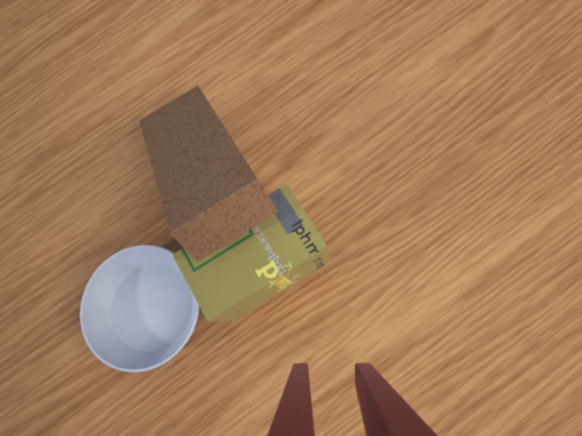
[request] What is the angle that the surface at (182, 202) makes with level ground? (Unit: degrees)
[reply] ~31 deg
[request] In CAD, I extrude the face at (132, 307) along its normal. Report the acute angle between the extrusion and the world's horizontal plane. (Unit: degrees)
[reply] ~90 deg
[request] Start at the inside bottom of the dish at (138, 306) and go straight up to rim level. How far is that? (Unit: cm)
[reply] ~1.6 cm
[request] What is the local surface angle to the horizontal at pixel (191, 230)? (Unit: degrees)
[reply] ~59 deg
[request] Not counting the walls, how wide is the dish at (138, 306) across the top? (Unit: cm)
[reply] ~7.0 cm
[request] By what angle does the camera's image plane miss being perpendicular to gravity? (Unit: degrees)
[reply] ~16 deg
